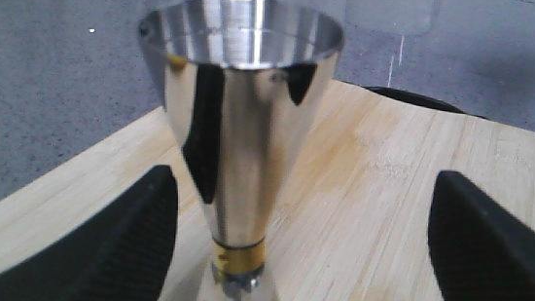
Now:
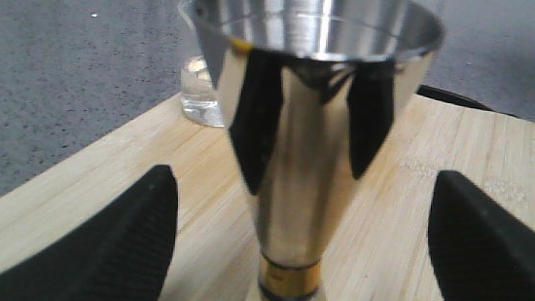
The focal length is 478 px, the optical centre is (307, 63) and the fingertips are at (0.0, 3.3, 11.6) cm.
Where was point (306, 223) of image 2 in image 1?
[246, 209]
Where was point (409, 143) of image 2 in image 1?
[380, 145]
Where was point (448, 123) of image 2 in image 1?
[420, 125]
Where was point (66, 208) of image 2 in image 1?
[57, 211]
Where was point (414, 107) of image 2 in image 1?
[389, 111]
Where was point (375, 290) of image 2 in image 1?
[335, 278]
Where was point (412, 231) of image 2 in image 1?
[375, 224]
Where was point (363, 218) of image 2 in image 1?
[330, 215]
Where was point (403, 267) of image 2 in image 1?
[363, 257]
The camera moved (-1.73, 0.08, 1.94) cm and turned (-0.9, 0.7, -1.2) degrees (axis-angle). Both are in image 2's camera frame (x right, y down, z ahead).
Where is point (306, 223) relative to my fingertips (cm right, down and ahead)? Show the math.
In image 1: (246, 209)
Lens distortion: small
Corrected for the turn = (246, 209) rotated by (0.9, -0.7, 1.2) degrees = (237, 200)
Parallax in x = 237 − 306 = -69 px
Pixels from centre = 237 − 307 = -70 px
Depth = (focal length × move right − pixels from centre × move ahead) / parallax = (478 × (-1.73) − (-70) × 1.94) / (-69) = (-826.94 − (-135.8)) / (-69) = -691.14 / (-69) = 10.0 cm
Right of the camera = (x − centre x) × depth / focal length = (306 − 307) × 10.0 / 478 = 0.0 cm
Down from the camera = (y − centre y) × depth / focal length = (223 − 63) × 10.0 / 478 = 3.3 cm
Offset = (right, down, depth) − fingertips = (0.0, 3.3, 10.0) − (0.0, 3.3, 11.6) = (0.0, 0.0, -1.6) cm
Between the fingers? yes
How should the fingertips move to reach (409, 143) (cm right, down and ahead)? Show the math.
In image 1: (380, 145)
Lens distortion: small
Corrected for the turn = (380, 145) rotated by (0.9, -0.7, 1.2) degrees = (372, 139)
Parallax in x = 372 − 409 = -37 px
Pixels from centre = 372 − 307 = 65 px
Depth = (focal length × move right − pixels from centre × move ahead) / parallax = (478 × (-1.73) − 65 × 1.94) / (-37) = (-826.94 − 126.1) / (-37) = -953.04 / (-37) = 25.8 cm
Right of the camera = (x − centre x) × depth / focal length = (409 − 307) × 25.8 / 478 = 5.5 cm
Down from the camera = (y − centre y) × depth / focal length = (143 − 63) × 25.8 / 478 = 4.3 cm
Offset = (right, down, depth) − fingertips = (5.5, 4.3, 25.8) − (0.0, 3.3, 11.6) = (5.5, 1.0, 14.2) cm
Between the fingers? no
